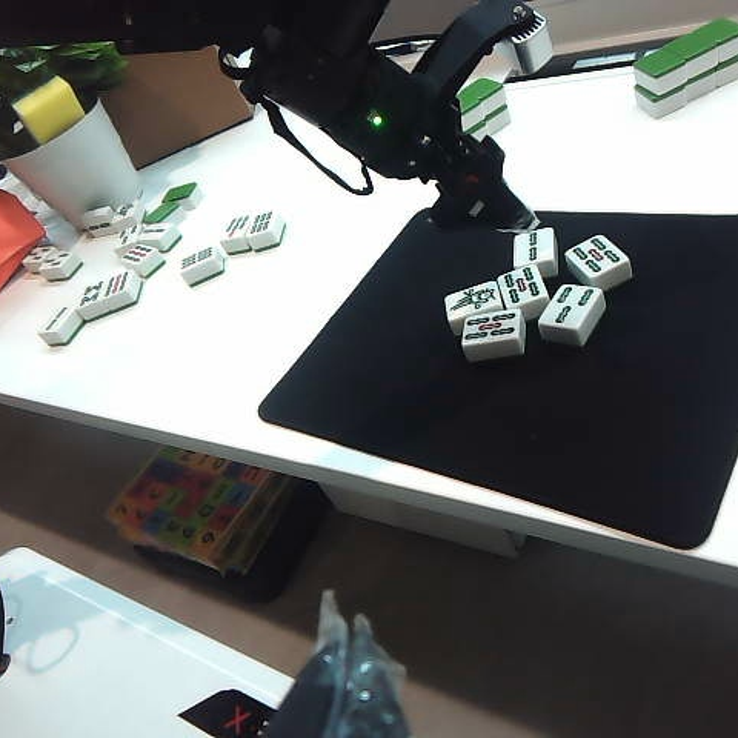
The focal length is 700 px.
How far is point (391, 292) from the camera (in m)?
0.637
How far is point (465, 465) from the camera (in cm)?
46.8
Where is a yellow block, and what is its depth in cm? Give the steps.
Position in the image: (48, 105)
Endpoints: (24, 127), (74, 94)
Apparent size = √((74 − 24)² + (127 − 94)²) = 60 px
Real size ≈ 7.6 cm
Depth = focal length × real size ÷ apparent size = 700 × 7.6 ÷ 60 = 88.7 cm
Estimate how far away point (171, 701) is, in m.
0.448
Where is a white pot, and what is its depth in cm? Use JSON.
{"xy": [71, 159], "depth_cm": 93.3}
